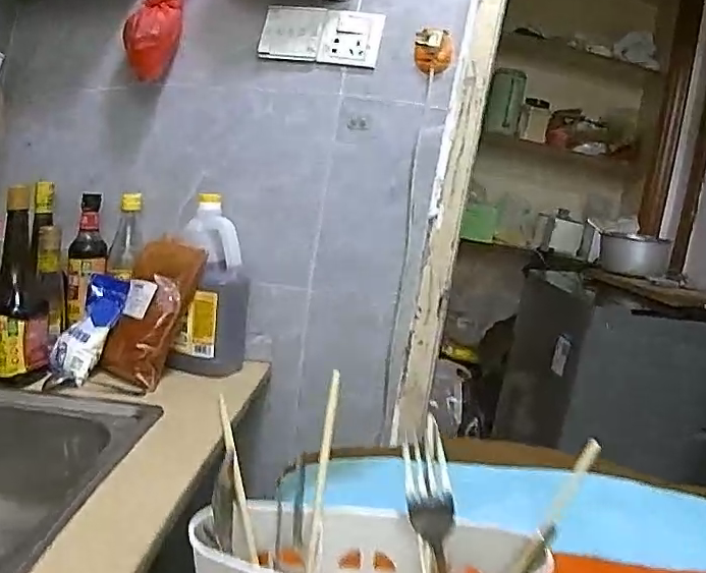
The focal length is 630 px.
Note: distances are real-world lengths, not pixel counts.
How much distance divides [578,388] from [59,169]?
111.1 cm

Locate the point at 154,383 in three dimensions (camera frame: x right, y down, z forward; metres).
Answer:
(-0.267, 0.116, 0.805)

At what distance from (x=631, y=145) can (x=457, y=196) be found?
1518mm

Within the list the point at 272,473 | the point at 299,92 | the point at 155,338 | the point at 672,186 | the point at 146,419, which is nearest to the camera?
the point at 146,419

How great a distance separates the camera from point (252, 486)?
997 millimetres

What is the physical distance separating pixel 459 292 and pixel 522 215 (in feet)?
1.18

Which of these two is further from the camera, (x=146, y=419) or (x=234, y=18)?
(x=234, y=18)

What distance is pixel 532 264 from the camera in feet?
6.85

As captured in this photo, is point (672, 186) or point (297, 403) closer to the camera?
point (297, 403)

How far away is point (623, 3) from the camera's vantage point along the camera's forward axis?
2062mm

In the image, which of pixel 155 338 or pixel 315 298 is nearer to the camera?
pixel 155 338

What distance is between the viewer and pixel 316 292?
37.19 inches

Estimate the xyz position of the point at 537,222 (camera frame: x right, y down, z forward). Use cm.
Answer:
(63.6, -24.5, 216.1)

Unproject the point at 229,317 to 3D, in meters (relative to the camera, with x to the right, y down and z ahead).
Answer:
(-0.173, 0.037, 0.876)

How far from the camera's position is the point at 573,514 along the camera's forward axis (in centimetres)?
55.7

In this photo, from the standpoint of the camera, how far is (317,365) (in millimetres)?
961

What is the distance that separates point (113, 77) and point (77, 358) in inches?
17.26

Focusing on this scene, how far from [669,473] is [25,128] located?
1.55 m

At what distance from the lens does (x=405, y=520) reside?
12.98 inches

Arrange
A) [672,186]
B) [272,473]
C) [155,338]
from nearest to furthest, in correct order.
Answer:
[155,338]
[272,473]
[672,186]

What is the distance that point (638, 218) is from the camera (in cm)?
205.3

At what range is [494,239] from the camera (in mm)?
2142

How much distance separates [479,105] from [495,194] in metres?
1.36
